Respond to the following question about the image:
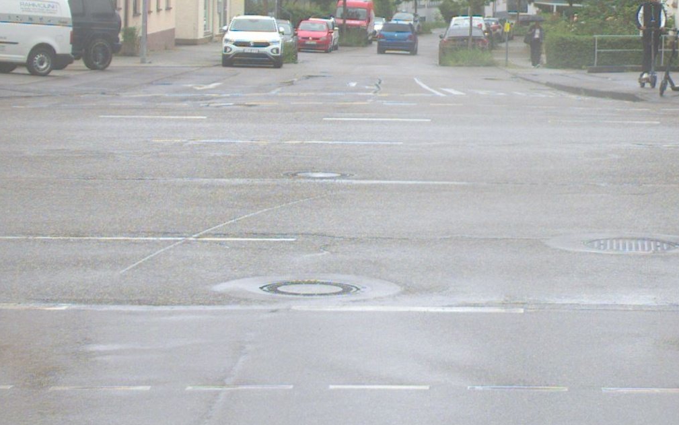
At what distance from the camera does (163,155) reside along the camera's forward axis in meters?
25.6

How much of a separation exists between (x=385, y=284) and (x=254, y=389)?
4.57m

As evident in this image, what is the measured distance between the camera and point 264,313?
1502cm

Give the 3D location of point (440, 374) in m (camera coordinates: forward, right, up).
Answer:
(12.36, 0.54, -0.86)

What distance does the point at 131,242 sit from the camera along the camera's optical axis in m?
18.7

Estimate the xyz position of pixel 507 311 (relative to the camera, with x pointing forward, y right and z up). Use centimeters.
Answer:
(1520, 111, -65)

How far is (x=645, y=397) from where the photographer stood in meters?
11.6

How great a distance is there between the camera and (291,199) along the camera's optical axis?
2127cm

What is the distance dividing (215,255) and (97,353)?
182 inches

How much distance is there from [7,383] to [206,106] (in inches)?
863

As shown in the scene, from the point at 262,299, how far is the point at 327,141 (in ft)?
39.3

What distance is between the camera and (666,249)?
18399 millimetres

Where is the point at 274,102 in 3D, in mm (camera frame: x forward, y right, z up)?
(35671, -1000, 1687)

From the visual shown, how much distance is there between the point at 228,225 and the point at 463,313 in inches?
186

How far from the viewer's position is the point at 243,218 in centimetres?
1997

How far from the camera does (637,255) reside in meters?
18.1

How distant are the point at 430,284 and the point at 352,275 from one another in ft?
2.08

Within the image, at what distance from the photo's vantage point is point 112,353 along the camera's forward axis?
13.2m
